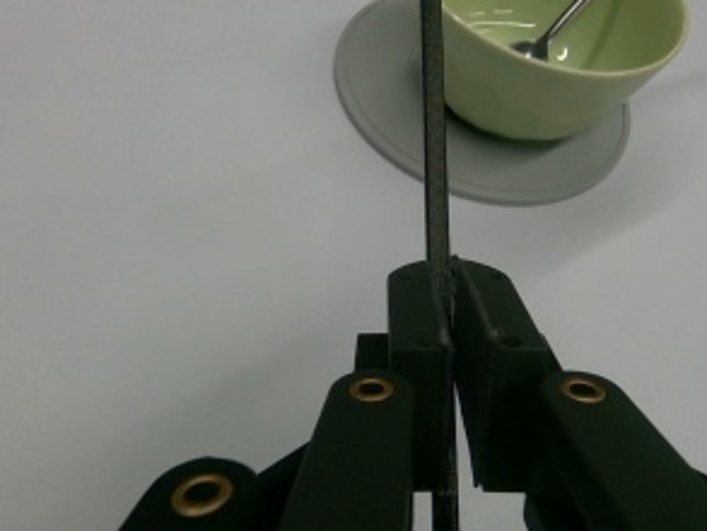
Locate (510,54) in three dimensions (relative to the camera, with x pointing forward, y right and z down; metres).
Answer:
(0.186, 0.057, -0.077)

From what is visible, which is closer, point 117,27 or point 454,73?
point 454,73

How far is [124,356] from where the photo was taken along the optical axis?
0.623 feet

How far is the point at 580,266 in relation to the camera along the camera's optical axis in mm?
226

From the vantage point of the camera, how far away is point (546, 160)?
9.80 inches

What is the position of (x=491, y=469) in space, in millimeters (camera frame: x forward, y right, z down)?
(78, 21, 31)

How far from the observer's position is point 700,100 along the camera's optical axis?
11.56 inches

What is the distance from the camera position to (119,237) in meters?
0.213

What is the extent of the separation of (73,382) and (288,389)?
0.235 ft

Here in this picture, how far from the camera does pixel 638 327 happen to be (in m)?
0.214

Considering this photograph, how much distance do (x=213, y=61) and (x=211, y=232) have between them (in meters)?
0.101

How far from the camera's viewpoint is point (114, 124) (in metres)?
0.240

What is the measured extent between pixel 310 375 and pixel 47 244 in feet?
0.369

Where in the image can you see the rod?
(435, 126)

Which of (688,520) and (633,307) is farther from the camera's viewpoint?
(633,307)

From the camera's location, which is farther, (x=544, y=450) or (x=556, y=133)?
(x=556, y=133)

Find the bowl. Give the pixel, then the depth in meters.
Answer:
(563, 71), 0.184 meters

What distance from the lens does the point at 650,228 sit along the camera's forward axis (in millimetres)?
241

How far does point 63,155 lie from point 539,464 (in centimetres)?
22.7
